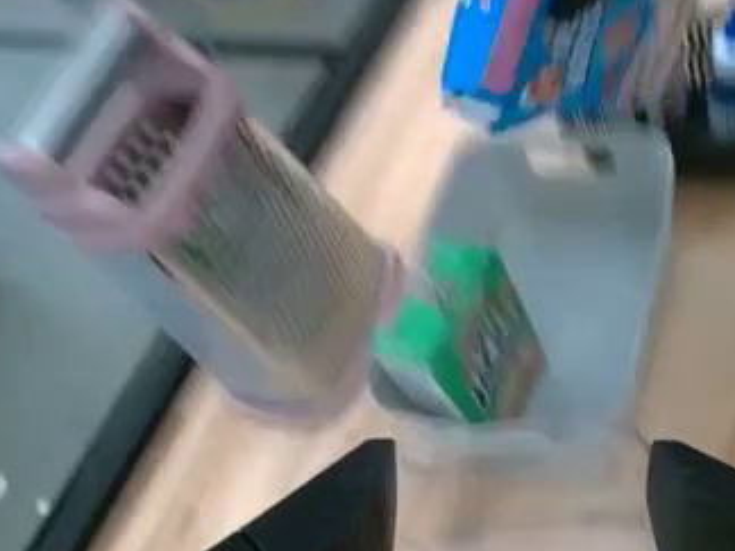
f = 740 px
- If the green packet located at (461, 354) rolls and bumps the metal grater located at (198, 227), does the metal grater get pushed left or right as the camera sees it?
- left
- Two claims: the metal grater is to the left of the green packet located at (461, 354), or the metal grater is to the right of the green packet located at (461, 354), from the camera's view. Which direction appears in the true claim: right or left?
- left
